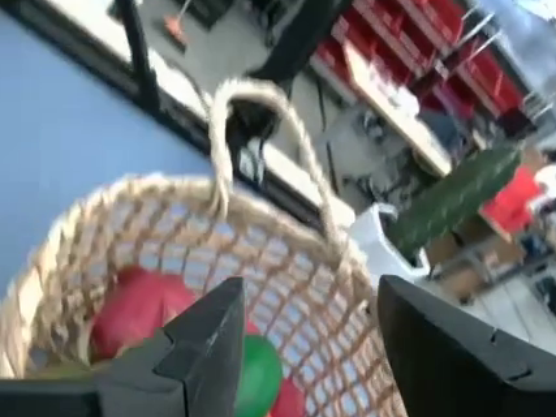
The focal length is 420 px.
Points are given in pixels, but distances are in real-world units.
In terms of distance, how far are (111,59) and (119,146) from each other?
0.158m

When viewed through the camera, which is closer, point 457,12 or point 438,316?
point 438,316

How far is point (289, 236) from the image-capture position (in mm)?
330

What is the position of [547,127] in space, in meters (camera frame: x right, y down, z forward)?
(2.952, -0.890, 4.664)

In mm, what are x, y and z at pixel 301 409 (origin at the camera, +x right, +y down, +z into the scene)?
(20, 172, 355)

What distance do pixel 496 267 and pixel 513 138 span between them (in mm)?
1350

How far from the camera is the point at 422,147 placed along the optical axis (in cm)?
267.5

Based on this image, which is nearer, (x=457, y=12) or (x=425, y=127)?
(x=425, y=127)

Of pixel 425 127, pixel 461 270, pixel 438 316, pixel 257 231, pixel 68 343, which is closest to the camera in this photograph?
pixel 438 316

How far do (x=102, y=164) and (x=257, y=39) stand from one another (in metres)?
3.714

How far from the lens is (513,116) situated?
4.068 m

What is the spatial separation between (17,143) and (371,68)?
2.664m

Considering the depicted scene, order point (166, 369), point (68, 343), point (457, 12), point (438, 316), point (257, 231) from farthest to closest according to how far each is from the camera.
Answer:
point (457, 12)
point (257, 231)
point (68, 343)
point (438, 316)
point (166, 369)

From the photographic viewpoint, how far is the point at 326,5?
1.701 ft

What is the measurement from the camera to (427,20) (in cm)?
388.3

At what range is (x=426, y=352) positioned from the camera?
0.261ft

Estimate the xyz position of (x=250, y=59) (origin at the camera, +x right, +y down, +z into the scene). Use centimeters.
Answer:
(-22.6, -122.3, 348.8)

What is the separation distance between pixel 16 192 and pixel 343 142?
355.3cm

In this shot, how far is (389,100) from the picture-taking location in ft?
8.664

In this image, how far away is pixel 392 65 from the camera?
4077 mm

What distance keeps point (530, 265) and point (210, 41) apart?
3.113 meters

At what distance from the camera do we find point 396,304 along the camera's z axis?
0.305ft

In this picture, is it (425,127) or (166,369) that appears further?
(425,127)
